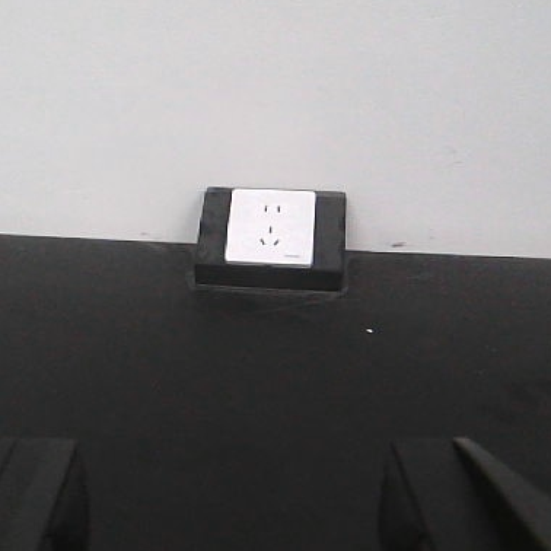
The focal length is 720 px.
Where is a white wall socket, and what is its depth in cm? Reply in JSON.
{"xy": [271, 223], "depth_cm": 70.9}
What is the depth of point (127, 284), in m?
0.72
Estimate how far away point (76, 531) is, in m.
0.11
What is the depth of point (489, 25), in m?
0.64
